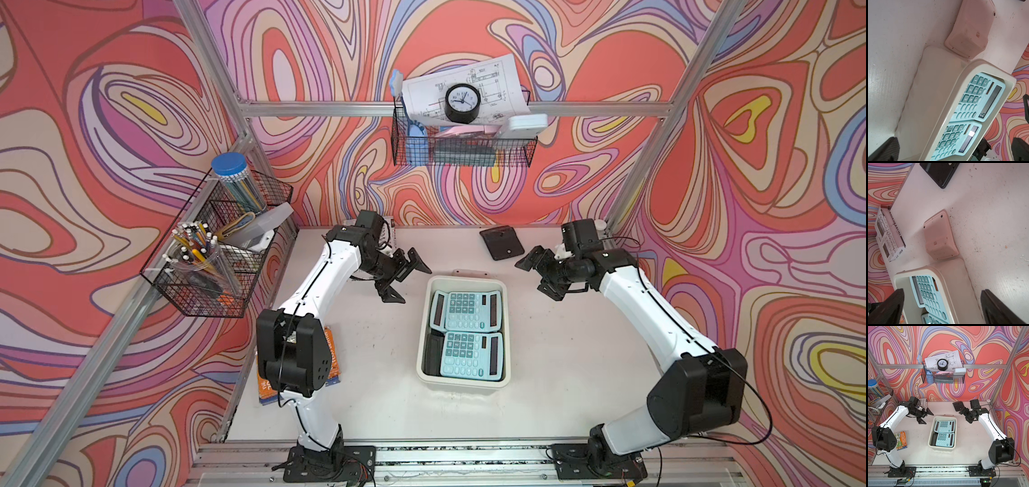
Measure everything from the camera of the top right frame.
* **range to the pink calculator at <970, 26> from gripper tips:** 0.22 m.
